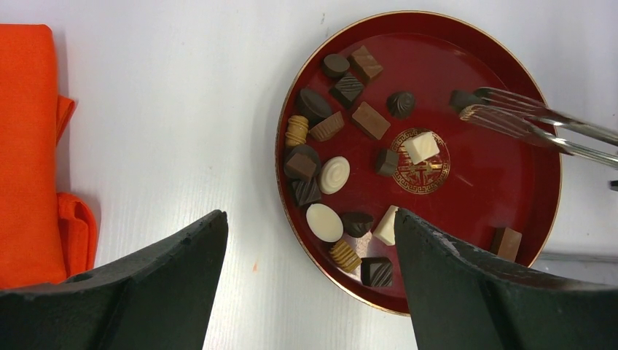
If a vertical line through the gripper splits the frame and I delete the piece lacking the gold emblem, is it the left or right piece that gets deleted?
left
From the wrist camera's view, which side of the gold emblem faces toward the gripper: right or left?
left
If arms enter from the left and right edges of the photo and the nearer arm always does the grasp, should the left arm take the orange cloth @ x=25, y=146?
yes
